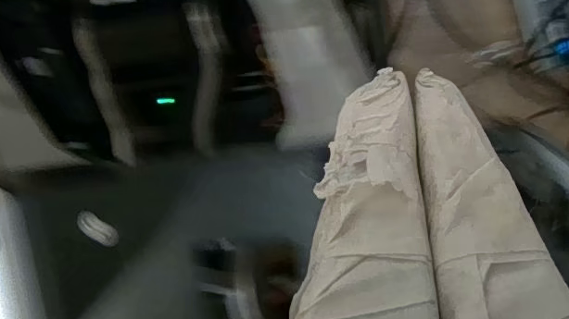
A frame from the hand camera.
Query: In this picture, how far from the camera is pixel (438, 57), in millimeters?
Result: 959 mm.
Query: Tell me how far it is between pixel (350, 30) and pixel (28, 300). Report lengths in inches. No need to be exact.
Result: 18 in.
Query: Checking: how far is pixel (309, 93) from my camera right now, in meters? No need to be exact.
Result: 0.72 m.
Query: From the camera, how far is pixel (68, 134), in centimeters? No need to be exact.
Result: 84 cm.
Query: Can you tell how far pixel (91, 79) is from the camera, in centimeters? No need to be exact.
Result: 79 cm.
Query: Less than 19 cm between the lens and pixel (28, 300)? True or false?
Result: False.
